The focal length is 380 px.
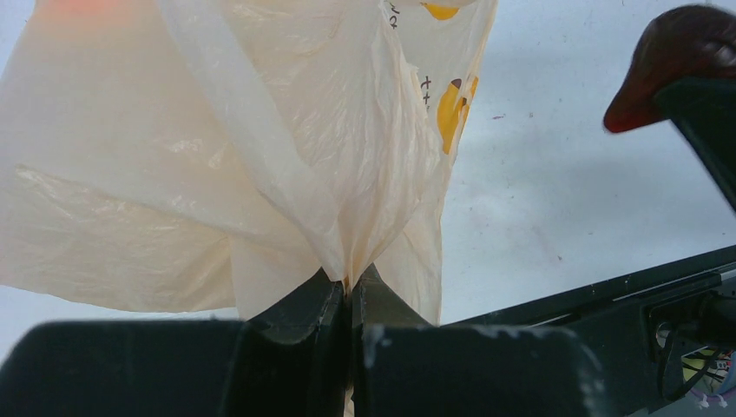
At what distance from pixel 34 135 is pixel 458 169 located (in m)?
0.339

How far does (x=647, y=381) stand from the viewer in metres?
0.441

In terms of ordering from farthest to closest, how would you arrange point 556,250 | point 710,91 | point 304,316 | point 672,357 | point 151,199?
point 672,357 > point 556,250 > point 151,199 > point 710,91 > point 304,316

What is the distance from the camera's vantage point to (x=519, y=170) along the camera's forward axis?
0.389 metres

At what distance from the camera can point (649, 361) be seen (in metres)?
0.443

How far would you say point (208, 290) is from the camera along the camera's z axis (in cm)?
28.6

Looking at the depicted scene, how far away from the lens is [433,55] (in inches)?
11.77

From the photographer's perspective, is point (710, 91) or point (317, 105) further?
point (317, 105)

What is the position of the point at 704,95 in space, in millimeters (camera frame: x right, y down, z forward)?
(138, -48, 151)

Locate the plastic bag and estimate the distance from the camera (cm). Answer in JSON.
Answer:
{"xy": [174, 156], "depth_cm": 27.4}

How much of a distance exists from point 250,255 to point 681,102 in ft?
0.846

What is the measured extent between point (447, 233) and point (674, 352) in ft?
1.131

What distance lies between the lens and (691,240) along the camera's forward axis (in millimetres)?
467

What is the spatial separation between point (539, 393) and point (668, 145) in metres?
0.564

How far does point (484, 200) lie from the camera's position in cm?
37.7

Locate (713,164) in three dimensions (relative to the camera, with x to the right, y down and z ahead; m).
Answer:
(0.151, -0.021, 0.161)

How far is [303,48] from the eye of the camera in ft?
0.920
